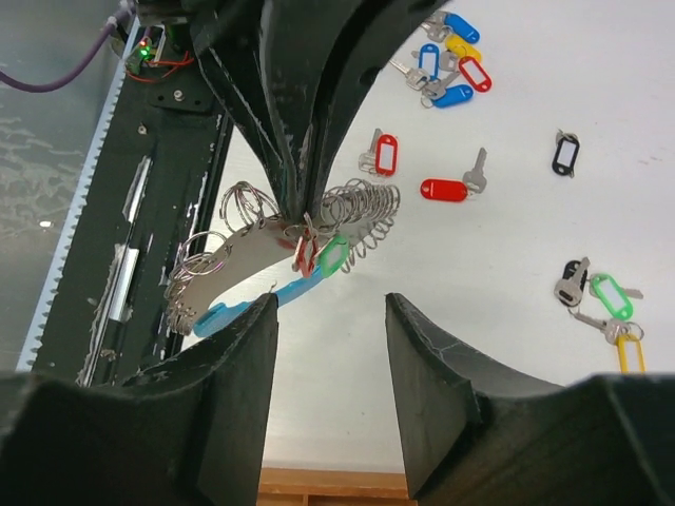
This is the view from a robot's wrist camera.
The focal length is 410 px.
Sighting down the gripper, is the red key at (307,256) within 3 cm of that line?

No

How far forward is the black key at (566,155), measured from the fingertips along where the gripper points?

27.5 cm or so.

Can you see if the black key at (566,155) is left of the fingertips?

No

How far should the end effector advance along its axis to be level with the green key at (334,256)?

7.3 cm from the fingertips.

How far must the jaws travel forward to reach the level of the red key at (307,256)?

I'd say 5.6 cm.

